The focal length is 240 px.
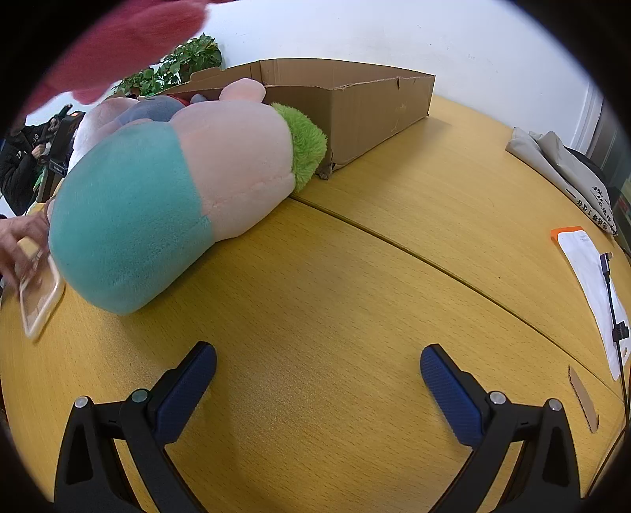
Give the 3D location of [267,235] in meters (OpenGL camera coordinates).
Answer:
(-0.034, 0.025, -0.163)

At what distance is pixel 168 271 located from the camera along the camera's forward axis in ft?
0.362

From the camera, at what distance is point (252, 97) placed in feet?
0.437

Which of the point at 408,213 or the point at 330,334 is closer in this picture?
the point at 330,334

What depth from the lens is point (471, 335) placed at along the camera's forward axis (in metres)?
0.116

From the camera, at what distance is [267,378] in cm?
10.7

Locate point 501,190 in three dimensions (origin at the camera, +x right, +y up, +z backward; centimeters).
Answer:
(21.9, 9.6, -21.1)

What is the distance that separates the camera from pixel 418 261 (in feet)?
0.487

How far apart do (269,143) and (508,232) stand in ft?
0.694

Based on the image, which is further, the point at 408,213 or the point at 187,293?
the point at 408,213

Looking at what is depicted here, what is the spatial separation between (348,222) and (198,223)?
0.103m

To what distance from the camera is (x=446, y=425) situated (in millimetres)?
88

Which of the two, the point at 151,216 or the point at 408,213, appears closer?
the point at 151,216

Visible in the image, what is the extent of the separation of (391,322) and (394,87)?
0.244 metres

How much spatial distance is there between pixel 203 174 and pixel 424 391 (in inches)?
5.99

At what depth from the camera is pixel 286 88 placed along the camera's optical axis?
0.488 ft

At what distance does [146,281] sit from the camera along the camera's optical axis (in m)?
0.100
